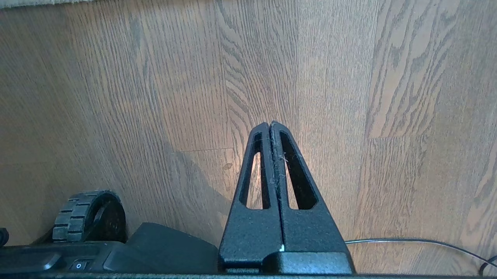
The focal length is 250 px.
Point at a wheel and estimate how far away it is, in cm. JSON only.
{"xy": [90, 220], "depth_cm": 44.1}
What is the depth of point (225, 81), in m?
0.437
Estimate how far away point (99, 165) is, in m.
0.510
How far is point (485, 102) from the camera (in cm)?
44.8
